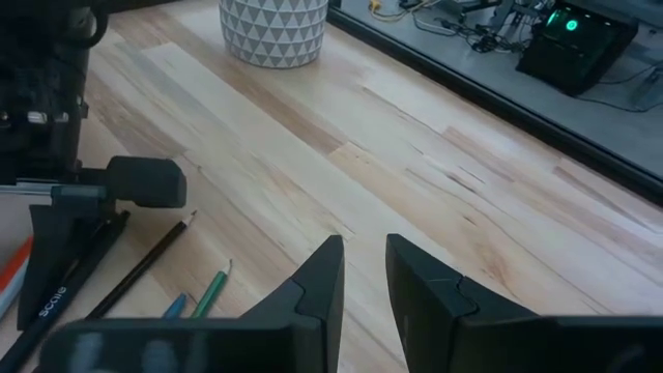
1. Which way could the green pencil near (208, 299) slide in the image and risk hitting the black pencil near (102, 248), left or right?
(A) right
(B) left
(B) left
2. Trimming the picture from its right side, which would disappear sooner: the black pencil near (102, 248) or the green pencil near (208, 299)?
(A) the green pencil
(B) the black pencil
(A) the green pencil
3. Would someone who claims the slim dark stick near (118, 291) lies left of the image centre be mistaken?
(A) yes
(B) no
(B) no
